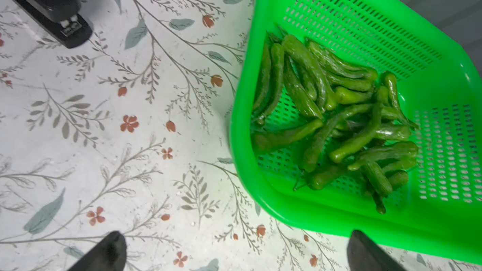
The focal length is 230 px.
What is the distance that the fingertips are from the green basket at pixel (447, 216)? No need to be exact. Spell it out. three hundred sixty-eight millimetres
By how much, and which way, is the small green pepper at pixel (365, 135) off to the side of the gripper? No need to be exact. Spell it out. right by one hundred seventy-two millimetres
